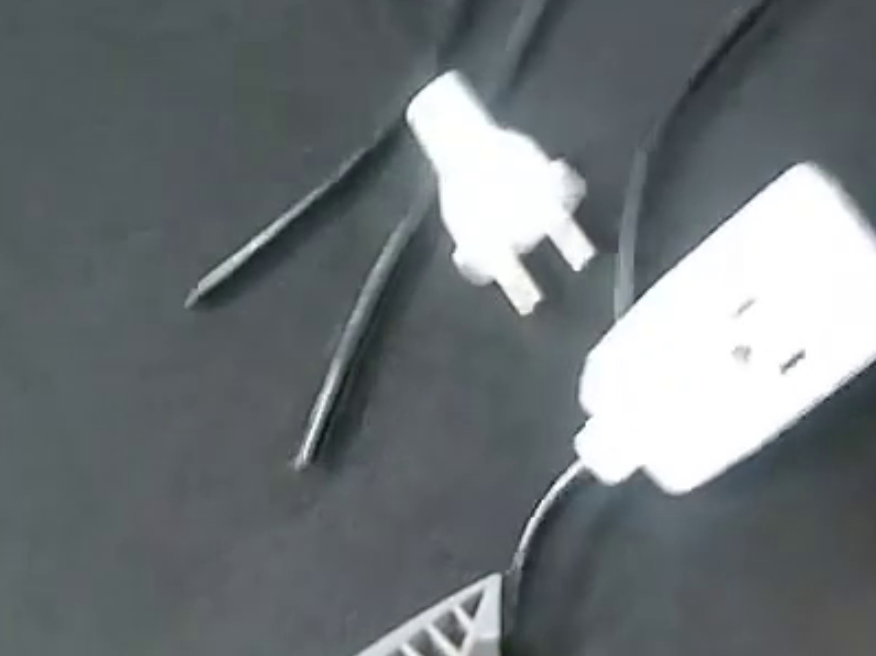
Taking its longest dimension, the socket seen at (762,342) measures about 63 millimeters.
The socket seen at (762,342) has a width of 33 millimeters.
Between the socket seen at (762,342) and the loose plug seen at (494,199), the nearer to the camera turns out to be the socket.
